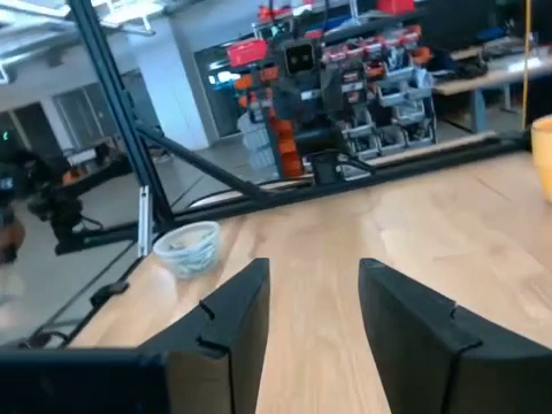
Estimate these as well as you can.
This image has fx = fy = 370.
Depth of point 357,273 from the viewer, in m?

It's 0.451 meters away.

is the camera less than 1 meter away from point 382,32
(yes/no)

no

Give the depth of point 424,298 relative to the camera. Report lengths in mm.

Roughly 78 millimeters from the viewpoint.

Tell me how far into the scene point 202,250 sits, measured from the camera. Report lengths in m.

0.543 meters.

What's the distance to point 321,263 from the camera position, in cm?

About 49.5 centimeters.

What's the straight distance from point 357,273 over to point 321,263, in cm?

approx 5.8 centimeters

